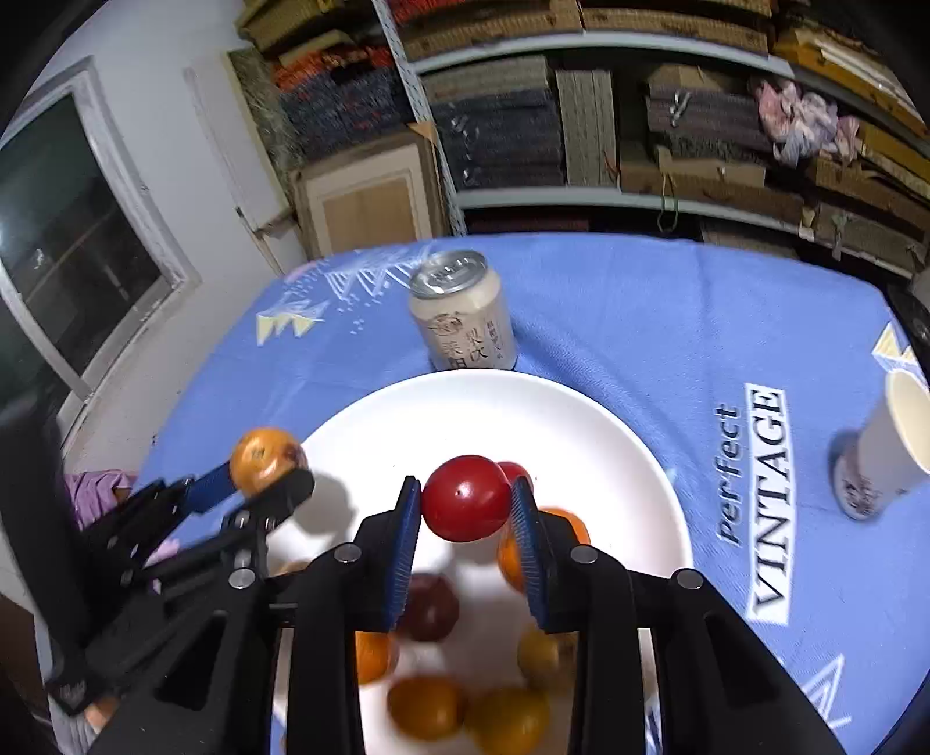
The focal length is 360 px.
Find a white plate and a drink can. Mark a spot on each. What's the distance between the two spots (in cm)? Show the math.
White plate: at (589, 465), depth ≈ 19.0 cm
Drink can: at (457, 294), depth ≈ 21.1 cm
Gap in the image plane ≈ 12.5 cm
Depth gap = 21.1 - 19.0 = 2.1 cm
Distance = √(gap in the image plane² + depth gap²) = √(12.5² + 2.1²) = 12.7 cm
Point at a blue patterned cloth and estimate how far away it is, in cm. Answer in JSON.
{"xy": [676, 334], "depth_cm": 24.7}
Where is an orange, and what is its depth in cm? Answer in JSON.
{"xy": [372, 646], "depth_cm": 13.3}
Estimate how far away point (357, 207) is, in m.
1.10
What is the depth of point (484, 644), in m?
0.15
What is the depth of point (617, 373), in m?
0.24
